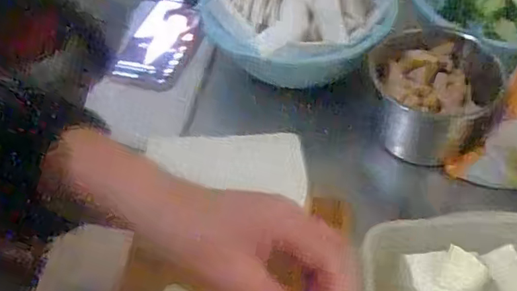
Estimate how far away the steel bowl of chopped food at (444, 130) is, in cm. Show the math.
Edge pixels: (369, 78), (506, 78)
Real span ≈ 14.8 cm
Apparent span = 506 − 369 = 137 px
Focal length ≈ 530 px
Distance = focal length × real span / apparent span = 530 × 14.8 / 137 = 57.3 cm
